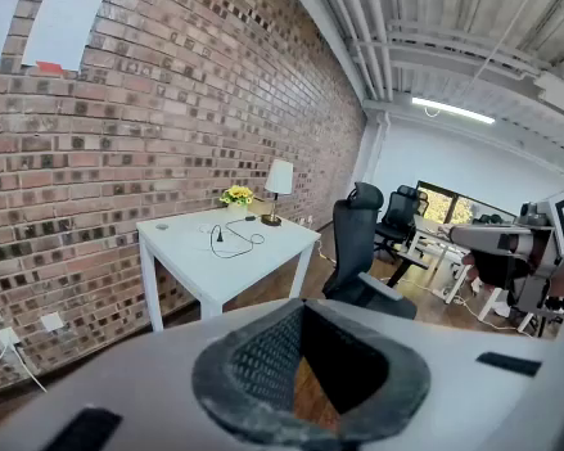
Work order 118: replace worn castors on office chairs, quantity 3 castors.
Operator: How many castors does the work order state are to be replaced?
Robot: 3 castors
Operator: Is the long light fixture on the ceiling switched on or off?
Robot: The long ceiling light fixture is switched on.
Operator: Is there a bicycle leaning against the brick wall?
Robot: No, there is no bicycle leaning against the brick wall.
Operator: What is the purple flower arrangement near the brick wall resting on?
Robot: The flowers are in fact yellow, and the arrangement rests on a white table.
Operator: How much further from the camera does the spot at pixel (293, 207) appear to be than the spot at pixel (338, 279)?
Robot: 0.98 meters, approximately.
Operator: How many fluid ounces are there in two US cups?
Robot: There are 16 US fluid ounces in two US cups.
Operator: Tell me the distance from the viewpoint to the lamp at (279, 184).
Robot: Roughly 1.05 meters.
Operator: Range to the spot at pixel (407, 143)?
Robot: The spot at pixel (407, 143) sits about 3.14 meters away.
